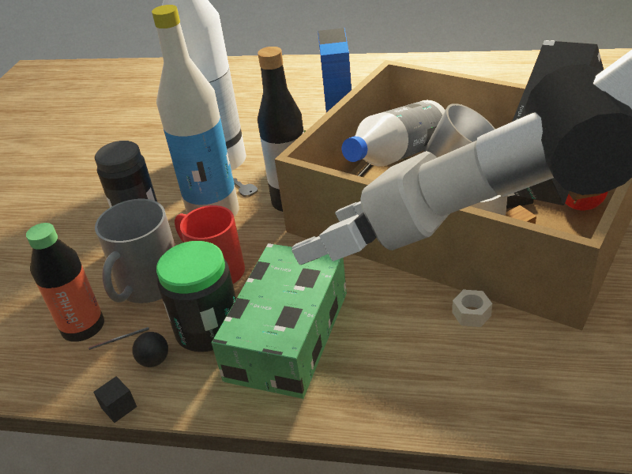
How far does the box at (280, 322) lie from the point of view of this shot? Around 73.2 cm.
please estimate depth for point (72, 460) Around 146.6 cm.
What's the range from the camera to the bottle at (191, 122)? Around 87.3 cm.
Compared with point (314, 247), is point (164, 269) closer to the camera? No.
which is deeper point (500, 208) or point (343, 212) Point (500, 208).
